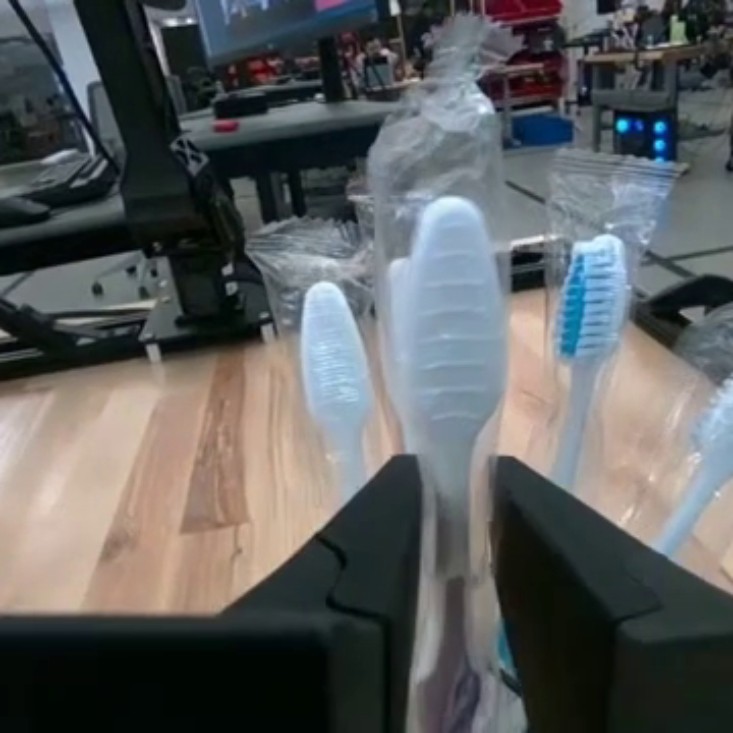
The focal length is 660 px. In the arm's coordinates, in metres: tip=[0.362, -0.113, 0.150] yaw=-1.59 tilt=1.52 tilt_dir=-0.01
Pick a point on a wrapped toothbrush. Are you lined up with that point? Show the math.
Wrapped toothbrush: pixel (457, 324)
Spot straight below the gripper: (454, 479)
Gap right in the image ≈ 0.003 m
Gap up in the image ≈ -0.004 m
Image right, in the arm's axes = (cos(yaw), sin(yaw)) = (cos(-1.59), sin(-1.59)) = (-0.019, -1.000)
Image up, in the arm's axes = (-sin(yaw), cos(yaw)) = (1.000, -0.019)
Move = gap right × image right + gap up × image up = 0.003 × (-0.019, -1.000) + (-0.004) × (1.000, -0.019) = (-0.004, -0.003) m
Goal = tip + move = (0.362, -0.113) + (-0.004, -0.003) = (0.358, -0.116) m
Distance to move = √((-0.004)² + (-0.003)²) = 0.005 m
Lined up (within 0.02 m)? 0.005 < 0.02, so yes
